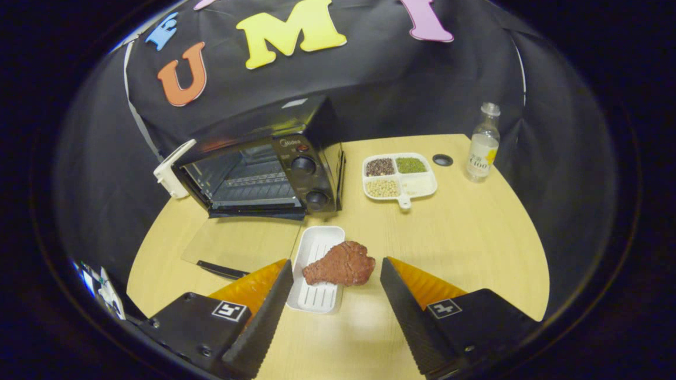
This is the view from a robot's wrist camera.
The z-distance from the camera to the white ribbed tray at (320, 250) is 289 mm.
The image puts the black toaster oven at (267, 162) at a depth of 499 mm.
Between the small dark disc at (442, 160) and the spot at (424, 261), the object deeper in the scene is the small dark disc at (442, 160).
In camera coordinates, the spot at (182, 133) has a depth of 595 mm.
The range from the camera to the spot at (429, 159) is 449 mm.
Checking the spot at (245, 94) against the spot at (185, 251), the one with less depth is the spot at (185, 251).
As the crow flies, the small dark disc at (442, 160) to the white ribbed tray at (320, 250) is 391 mm.
